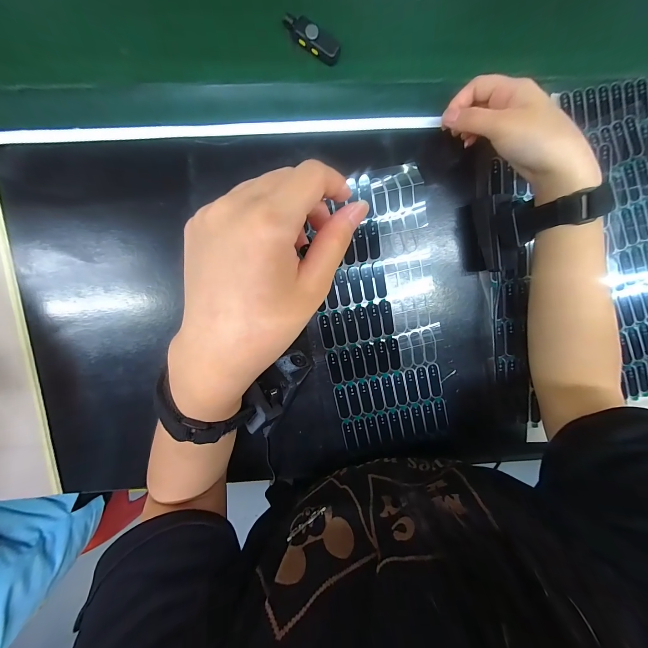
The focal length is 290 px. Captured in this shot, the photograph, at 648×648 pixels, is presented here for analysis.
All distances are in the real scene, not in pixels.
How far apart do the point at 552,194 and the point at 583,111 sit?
0.137 metres

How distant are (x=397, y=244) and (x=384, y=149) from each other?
91mm

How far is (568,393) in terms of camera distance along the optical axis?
27.0cm

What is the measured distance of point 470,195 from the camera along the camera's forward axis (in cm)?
29.6

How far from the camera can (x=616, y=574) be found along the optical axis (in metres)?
0.149

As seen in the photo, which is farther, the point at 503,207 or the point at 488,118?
the point at 503,207

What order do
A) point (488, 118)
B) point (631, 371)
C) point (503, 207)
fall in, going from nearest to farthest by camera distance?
point (488, 118) < point (503, 207) < point (631, 371)

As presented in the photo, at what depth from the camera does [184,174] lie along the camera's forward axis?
27.4cm

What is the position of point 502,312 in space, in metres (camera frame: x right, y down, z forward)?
(0.194, -0.013, 0.311)

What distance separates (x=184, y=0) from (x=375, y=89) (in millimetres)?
218

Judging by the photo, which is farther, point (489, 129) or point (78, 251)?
point (78, 251)

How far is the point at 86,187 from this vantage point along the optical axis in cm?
27.6

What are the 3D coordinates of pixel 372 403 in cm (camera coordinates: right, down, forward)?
(5.4, 8.9, 31.9)

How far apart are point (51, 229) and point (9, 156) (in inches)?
2.78

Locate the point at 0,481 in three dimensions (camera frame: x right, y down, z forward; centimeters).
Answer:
(-34.0, 16.5, 30.1)

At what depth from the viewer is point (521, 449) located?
1.086ft

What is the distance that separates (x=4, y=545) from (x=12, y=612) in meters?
0.094

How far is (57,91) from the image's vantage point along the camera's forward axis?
26.8 centimetres

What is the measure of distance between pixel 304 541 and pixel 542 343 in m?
0.277

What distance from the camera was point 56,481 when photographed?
0.317 meters

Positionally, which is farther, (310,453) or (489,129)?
(310,453)

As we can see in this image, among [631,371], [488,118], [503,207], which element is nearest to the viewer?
[488,118]

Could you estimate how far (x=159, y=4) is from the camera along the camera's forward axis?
288 mm
